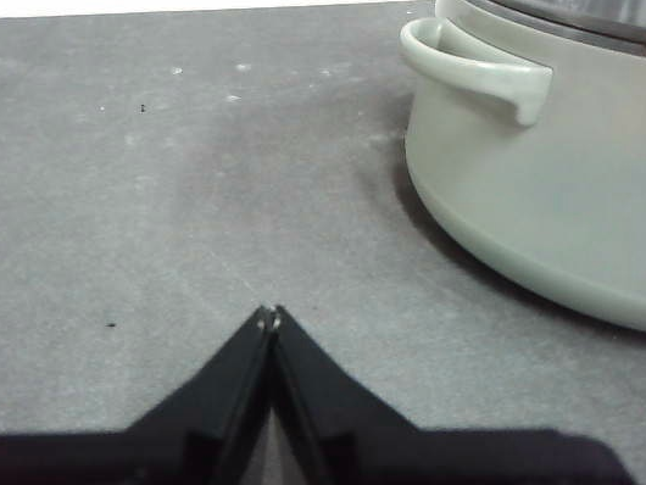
Q1. I need the distance from the fingertips to the pot near (553, 152). Measure in centimetres. Leave out the unit.
A1. 15.6

